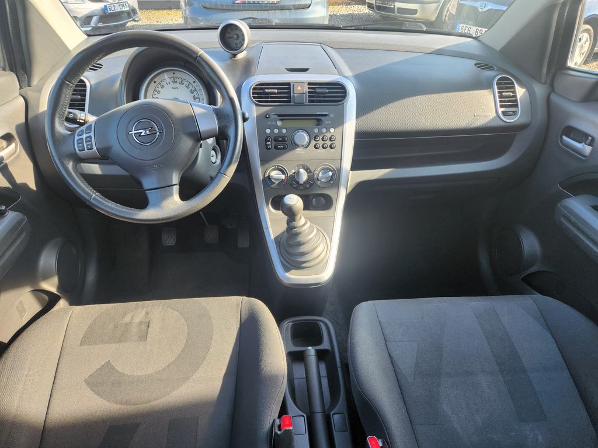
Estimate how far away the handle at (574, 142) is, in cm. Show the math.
Opposite edges: (561, 133), (592, 149)
Real span: about 8.5 cm
Span in pixels = sqrt((592 - 561)^2 + (149 - 133)^2) = 35 px
Focal length: about 400 px
Depth = focal length * real span / span in pixels = 400 * 8.5 / 35 = 97.1 cm
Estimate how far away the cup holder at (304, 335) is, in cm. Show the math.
Opposite edges: (290, 334), (322, 334)
Real span: about 7.7 cm
Span in pixels = 322 - 290 = 32 px
Depth = focal length * real span / span in pixels = 400 * 7.7 / 32 = 96.2 cm
